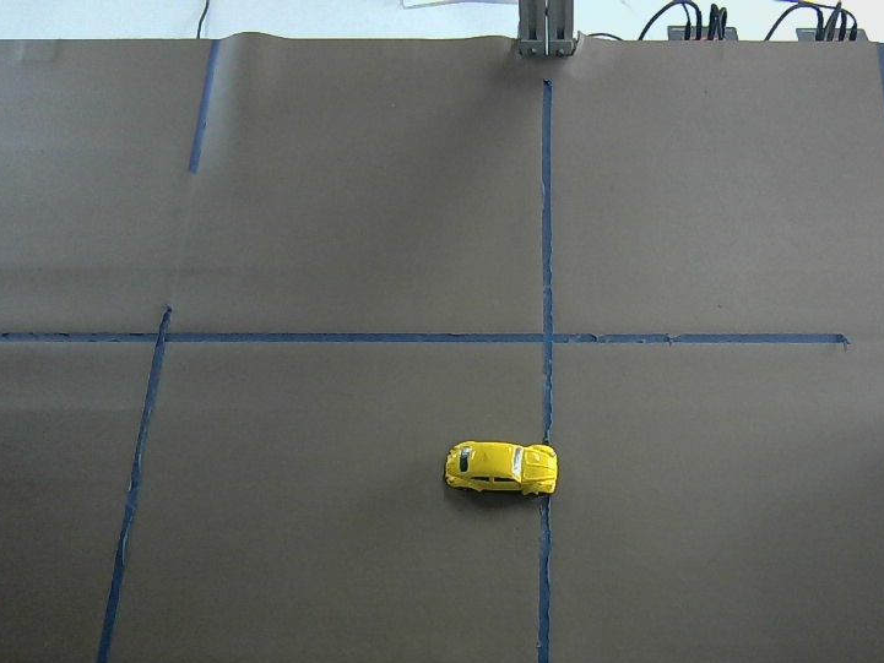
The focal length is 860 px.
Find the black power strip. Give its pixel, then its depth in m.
(839, 28), 1.125 m
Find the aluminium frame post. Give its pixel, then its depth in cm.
(544, 27), 98.9 cm
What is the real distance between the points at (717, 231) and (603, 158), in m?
0.158
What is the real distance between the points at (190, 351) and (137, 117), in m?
0.315
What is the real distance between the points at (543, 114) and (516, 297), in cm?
24.4
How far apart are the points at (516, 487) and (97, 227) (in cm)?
55.2
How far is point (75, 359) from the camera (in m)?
0.889
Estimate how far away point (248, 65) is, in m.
1.018
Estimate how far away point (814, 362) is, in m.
0.892
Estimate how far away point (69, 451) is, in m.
0.852
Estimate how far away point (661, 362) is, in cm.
89.1
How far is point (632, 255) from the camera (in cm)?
93.3
